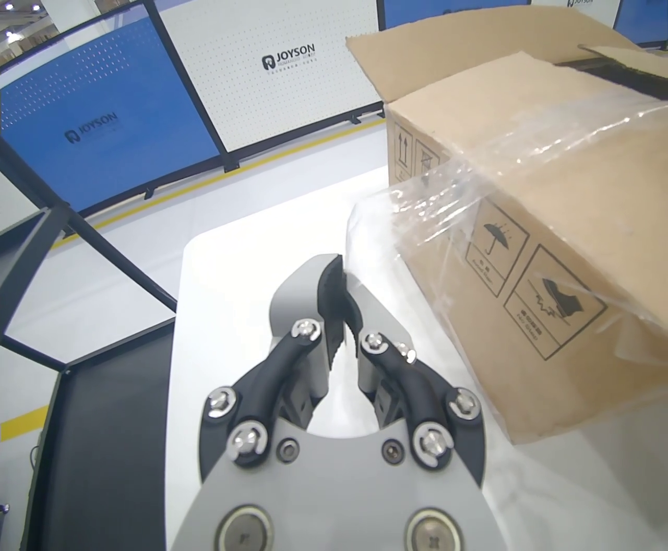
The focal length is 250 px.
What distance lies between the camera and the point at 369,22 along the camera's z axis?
69.15 inches

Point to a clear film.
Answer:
(469, 172)

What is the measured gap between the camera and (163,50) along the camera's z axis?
1.531 meters

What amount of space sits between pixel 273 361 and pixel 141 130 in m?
2.537

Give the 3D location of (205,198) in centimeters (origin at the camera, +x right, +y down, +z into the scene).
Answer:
(-104.9, -61.2, 191.5)

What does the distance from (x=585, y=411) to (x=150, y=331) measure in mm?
774

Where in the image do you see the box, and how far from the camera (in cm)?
(547,250), 9.6 cm

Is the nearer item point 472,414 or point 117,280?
point 472,414

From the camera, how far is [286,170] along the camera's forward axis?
1.952m

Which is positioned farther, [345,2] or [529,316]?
[345,2]

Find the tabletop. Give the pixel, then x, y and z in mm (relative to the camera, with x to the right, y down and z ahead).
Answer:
(251,250), at (-132, -39, 369)

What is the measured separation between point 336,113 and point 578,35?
2.248m

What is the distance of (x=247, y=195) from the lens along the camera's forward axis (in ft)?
5.966

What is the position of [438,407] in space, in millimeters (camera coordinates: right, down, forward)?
(27, 37, 68)

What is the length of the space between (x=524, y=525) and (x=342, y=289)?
19.8 centimetres

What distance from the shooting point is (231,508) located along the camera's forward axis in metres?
0.048

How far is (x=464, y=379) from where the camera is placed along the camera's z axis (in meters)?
0.209

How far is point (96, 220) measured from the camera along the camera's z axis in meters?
2.023

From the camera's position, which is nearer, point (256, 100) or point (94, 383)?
point (94, 383)

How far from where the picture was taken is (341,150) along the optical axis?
1.990 m
